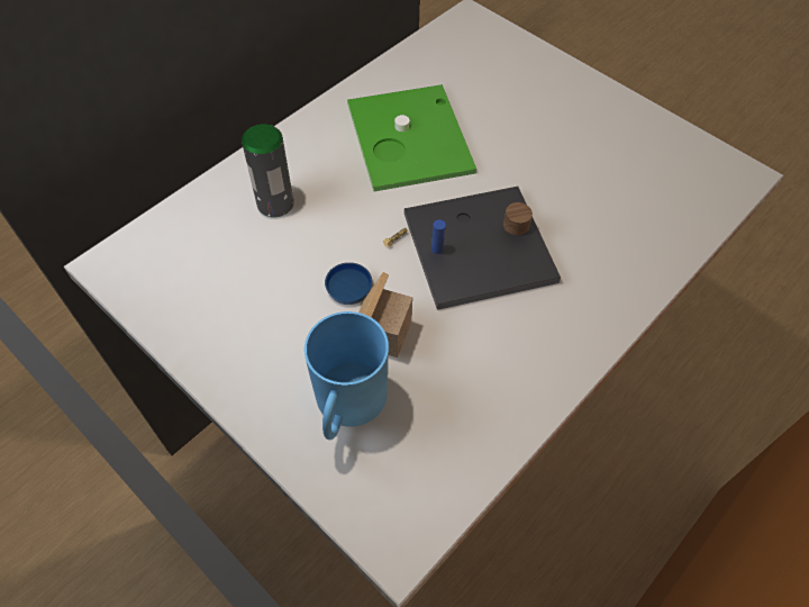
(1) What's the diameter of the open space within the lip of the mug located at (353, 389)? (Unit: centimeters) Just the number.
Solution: 8.7
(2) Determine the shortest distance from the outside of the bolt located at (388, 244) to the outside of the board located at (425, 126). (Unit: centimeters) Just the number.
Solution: 8.1
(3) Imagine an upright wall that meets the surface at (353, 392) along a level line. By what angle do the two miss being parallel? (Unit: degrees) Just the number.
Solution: 1
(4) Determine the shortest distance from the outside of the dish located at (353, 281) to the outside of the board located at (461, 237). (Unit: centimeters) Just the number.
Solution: 7.2
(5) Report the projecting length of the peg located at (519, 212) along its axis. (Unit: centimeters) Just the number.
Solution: 2.7
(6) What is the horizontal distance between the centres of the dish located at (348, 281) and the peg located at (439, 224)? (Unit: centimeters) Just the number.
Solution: 13.0
